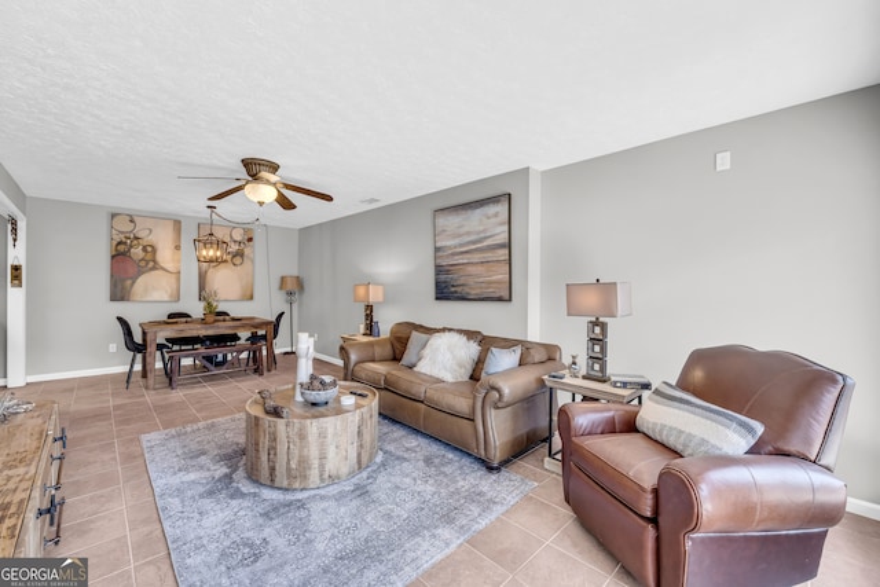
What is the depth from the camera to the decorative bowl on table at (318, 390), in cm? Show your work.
Edges: (299, 388), (338, 388)
Physical span across the view ≈ 27.6 cm
Span in the image = 338 − 299 = 39 px
Focal length ≈ 380 px
Distance from the camera = focal length × physical span / span in the image = 380 × 27.6 / 39 = 268.9 cm
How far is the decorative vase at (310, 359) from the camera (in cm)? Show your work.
Edges: (311, 335), (310, 376)
Physical span across the view ≈ 31.0 cm
Span in the image = √((311 − 310)² + (376 − 335)²) = 41 px
Distance from the camera = focal length × physical span / span in the image = 380 × 31.0 / 41 = 287.3 cm
